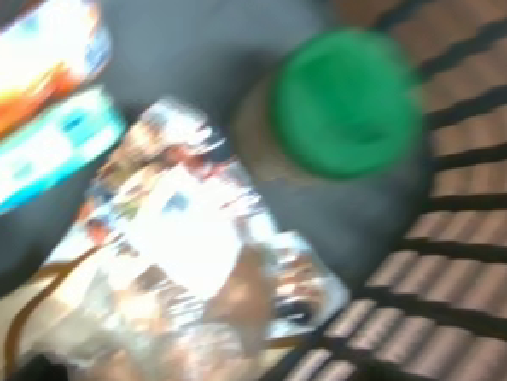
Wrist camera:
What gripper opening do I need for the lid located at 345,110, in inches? My estimate is 2.6 inches.
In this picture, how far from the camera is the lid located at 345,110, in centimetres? 24.5 centimetres from the camera.
